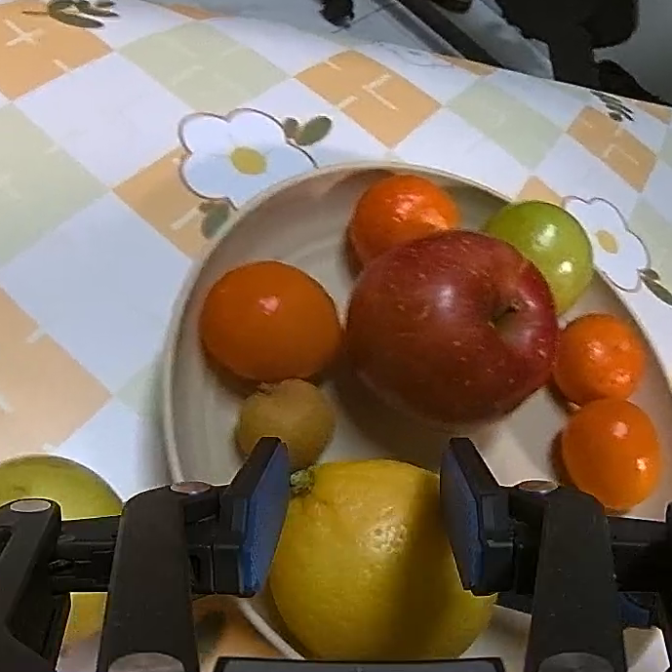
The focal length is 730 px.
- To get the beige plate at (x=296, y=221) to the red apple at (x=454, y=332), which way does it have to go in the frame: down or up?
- Down.
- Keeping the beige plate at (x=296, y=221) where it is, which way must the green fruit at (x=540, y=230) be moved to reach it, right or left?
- Left.
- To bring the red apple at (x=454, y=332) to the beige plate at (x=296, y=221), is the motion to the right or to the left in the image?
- Left.
